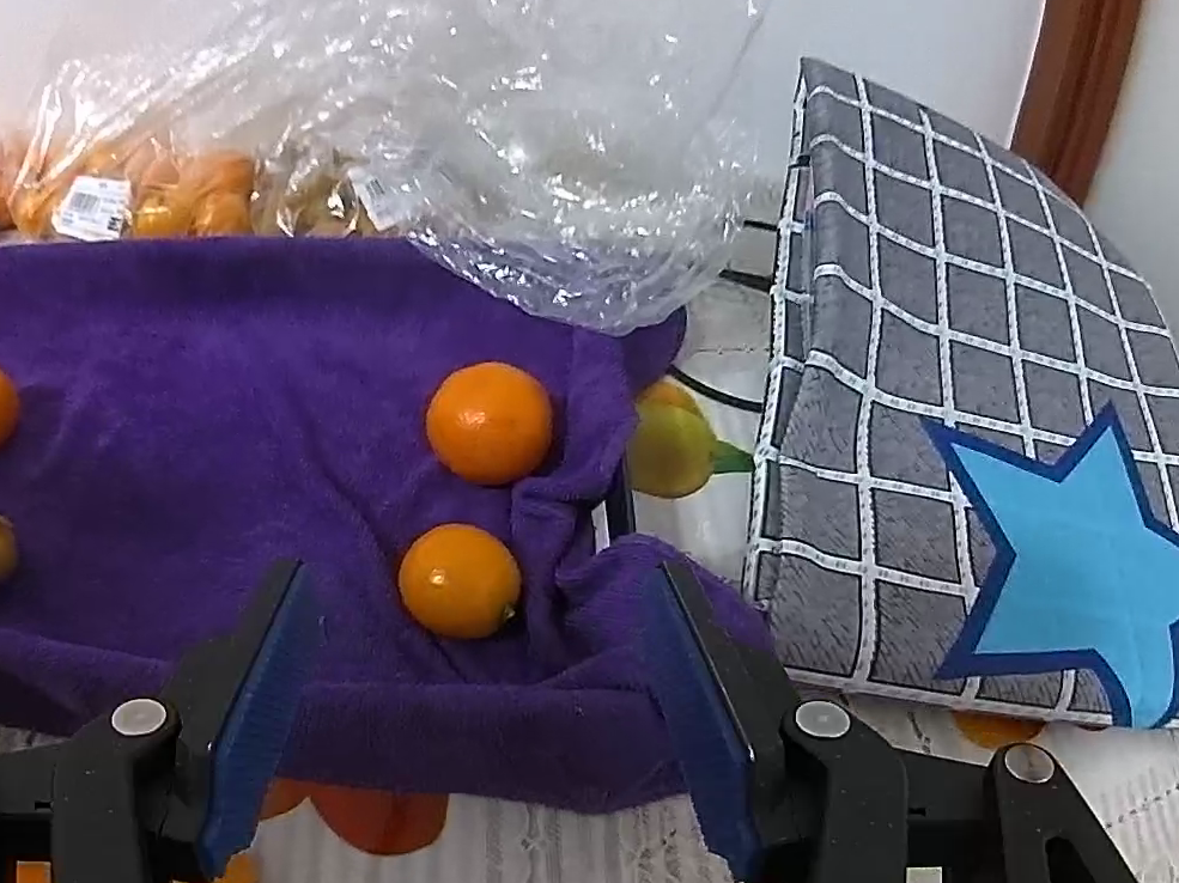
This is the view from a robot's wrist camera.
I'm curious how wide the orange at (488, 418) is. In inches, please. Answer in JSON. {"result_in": 1.6}
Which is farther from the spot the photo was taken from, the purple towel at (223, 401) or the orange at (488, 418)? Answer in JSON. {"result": "purple towel"}
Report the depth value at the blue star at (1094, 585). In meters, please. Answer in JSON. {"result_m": 0.190}
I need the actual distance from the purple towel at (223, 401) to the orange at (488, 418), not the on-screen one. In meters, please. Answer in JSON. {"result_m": 0.116}
